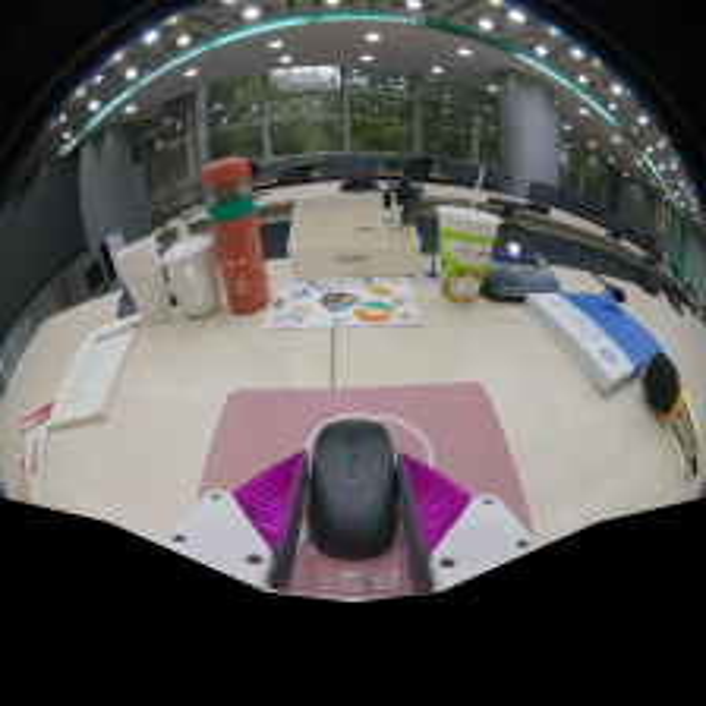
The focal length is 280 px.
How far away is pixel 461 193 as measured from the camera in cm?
147.0

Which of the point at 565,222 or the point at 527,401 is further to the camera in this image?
the point at 565,222

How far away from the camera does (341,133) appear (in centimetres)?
347.1

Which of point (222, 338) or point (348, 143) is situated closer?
point (222, 338)

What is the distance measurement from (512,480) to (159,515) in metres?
0.29

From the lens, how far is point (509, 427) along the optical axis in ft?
0.71

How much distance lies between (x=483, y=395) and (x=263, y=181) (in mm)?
3888

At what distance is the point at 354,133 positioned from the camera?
3514 millimetres

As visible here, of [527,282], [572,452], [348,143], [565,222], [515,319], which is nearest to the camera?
[572,452]

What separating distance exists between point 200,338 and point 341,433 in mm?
269

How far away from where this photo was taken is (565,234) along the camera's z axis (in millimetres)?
1339

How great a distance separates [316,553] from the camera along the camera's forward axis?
0.477 feet

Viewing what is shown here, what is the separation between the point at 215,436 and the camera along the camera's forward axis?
219 millimetres

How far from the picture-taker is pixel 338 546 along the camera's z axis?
128 mm

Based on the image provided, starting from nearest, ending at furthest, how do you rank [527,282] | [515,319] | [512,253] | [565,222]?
[515,319] → [527,282] → [512,253] → [565,222]

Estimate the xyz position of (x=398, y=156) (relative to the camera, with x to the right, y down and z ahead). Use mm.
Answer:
(778, -3376, 3814)

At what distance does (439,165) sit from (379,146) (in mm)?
1069

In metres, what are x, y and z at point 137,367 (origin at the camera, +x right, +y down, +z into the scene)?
(-0.303, 0.021, 0.296)

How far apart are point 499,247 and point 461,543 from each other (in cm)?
50.7

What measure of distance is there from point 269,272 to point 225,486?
1.349ft

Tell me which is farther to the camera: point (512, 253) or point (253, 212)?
point (512, 253)

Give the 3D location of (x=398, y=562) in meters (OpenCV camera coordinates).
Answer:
(0.029, 0.137, 0.138)

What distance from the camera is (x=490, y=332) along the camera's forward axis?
32.9 centimetres
